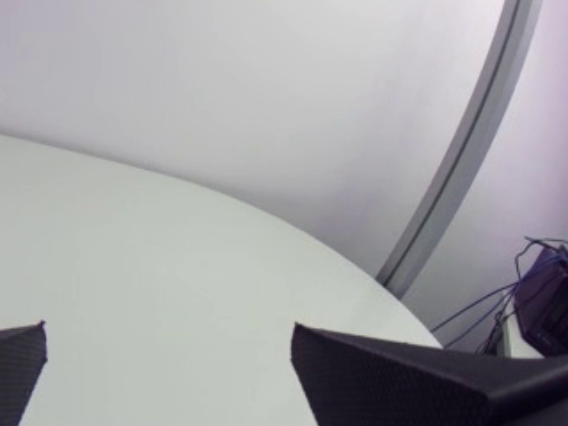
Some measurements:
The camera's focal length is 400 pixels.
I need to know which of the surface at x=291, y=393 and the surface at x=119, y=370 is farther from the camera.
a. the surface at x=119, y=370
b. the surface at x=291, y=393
b
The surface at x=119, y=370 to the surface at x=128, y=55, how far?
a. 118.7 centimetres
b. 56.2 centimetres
b
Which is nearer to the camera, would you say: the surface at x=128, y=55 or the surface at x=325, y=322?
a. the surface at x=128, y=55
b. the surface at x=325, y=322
b
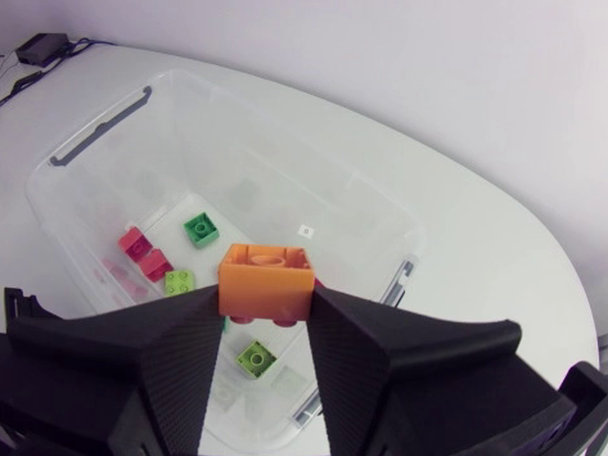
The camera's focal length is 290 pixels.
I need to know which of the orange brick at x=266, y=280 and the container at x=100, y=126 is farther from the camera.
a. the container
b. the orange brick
a
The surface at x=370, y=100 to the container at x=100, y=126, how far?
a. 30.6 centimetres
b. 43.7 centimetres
b
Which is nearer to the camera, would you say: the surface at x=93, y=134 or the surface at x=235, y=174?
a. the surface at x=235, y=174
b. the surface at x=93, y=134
b
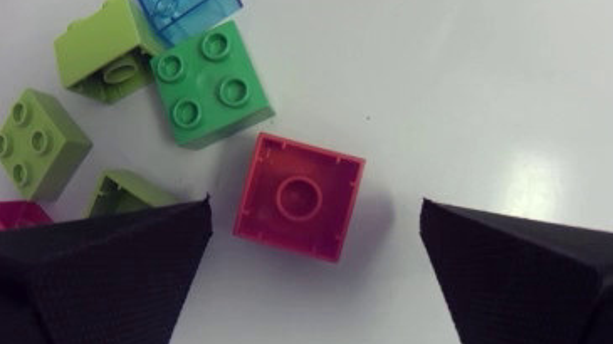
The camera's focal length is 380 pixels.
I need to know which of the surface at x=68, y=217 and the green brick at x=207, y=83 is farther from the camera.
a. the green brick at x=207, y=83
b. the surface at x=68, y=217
b
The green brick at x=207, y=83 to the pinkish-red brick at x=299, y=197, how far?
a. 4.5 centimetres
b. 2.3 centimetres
a
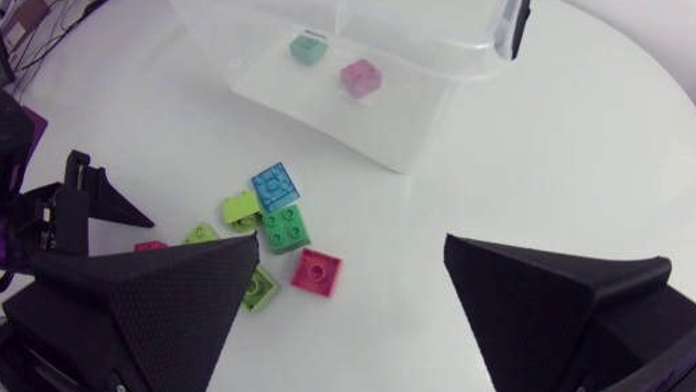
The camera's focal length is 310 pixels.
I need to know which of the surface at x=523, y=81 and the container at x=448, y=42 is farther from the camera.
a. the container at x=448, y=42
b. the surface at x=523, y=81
b
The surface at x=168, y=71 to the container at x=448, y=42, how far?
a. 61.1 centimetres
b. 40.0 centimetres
b
